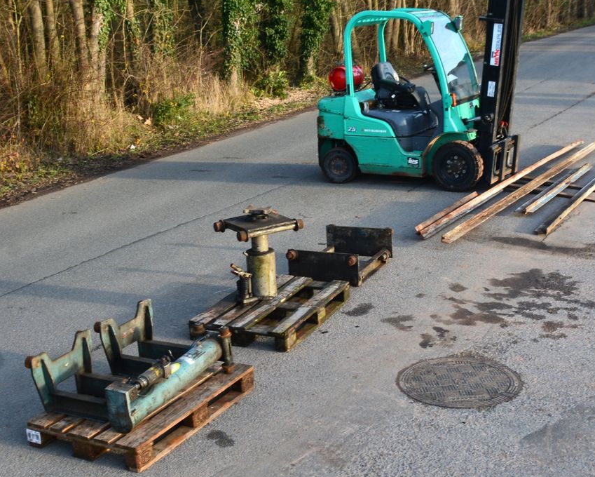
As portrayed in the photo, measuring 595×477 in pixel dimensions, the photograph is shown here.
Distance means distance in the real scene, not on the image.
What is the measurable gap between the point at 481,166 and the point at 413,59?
15.7 meters

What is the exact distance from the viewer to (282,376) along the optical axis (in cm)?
575

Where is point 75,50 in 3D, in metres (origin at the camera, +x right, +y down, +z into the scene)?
(-4.32, -3.66, 14.86)

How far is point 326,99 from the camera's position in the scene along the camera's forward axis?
1097cm

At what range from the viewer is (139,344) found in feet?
19.0

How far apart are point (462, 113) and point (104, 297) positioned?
5.49 meters

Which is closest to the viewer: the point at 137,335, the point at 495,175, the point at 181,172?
the point at 137,335

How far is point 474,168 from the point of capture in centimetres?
998

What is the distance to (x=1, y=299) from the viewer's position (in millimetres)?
7556

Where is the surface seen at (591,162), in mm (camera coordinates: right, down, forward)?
(4538, -1173, 11866)

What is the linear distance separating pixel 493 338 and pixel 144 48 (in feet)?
41.4

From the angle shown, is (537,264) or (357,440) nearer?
(357,440)

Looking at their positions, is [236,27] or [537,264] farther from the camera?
[236,27]

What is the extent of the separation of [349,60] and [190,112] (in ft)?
22.5

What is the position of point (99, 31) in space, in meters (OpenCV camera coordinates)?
(-3.92, -4.10, 15.10)

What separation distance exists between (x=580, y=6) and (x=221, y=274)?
41.4 m

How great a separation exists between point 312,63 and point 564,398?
57.0ft

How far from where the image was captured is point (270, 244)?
8.79m

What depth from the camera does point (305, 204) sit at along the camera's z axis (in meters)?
10.3

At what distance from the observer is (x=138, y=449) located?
179 inches

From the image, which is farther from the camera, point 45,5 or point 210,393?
point 45,5

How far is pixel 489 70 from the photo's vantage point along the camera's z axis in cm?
1009

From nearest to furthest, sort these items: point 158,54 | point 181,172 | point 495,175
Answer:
point 495,175 → point 181,172 → point 158,54
